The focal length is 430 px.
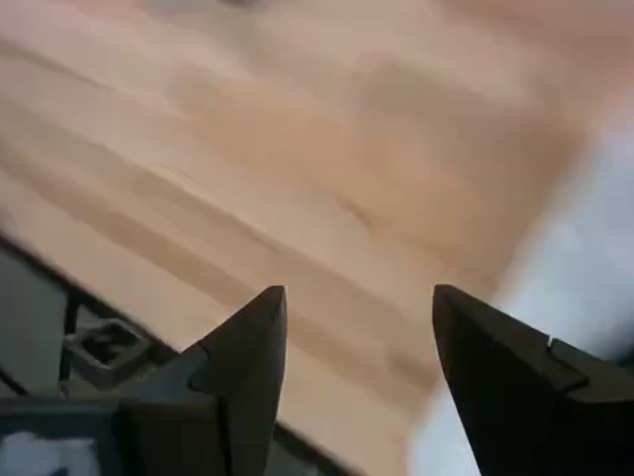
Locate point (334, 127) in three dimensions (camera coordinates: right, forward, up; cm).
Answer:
(1.1, 26.9, 6.9)

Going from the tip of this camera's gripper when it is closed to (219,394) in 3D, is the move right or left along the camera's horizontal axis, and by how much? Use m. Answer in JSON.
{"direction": "left", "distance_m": 0.027}

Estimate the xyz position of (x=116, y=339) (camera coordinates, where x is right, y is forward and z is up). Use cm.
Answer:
(-16.8, 36.5, -8.5)

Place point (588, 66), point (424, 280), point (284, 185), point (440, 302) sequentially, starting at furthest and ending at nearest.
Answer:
point (284, 185) > point (424, 280) > point (588, 66) > point (440, 302)

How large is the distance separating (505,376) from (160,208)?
0.323 m

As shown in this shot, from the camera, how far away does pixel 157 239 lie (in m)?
0.359

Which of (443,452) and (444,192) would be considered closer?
(444,192)

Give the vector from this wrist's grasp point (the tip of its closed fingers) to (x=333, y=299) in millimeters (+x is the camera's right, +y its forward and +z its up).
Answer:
(-2, 189, -24)

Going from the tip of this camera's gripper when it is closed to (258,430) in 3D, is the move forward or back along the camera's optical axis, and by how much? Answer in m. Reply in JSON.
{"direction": "back", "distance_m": 0.030}

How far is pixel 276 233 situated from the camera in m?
0.306

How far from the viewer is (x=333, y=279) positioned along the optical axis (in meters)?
0.295

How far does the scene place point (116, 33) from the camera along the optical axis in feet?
1.075

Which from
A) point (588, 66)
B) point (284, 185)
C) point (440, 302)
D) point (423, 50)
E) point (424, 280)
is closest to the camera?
point (440, 302)

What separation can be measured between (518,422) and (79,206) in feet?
1.351

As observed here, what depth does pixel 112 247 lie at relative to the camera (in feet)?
1.266

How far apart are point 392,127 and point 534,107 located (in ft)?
0.250

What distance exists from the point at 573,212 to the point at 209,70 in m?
0.246

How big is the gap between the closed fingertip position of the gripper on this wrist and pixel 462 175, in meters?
0.160

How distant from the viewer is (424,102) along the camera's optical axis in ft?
0.794

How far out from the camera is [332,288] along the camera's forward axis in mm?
297

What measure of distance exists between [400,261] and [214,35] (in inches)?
7.72

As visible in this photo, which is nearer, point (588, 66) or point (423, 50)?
point (588, 66)

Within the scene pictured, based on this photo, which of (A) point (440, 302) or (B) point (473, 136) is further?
(B) point (473, 136)

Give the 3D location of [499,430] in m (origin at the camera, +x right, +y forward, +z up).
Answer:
(0.032, 0.074, -0.034)

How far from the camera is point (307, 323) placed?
1.026ft

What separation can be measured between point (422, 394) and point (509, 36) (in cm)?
22.1

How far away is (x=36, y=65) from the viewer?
375 mm
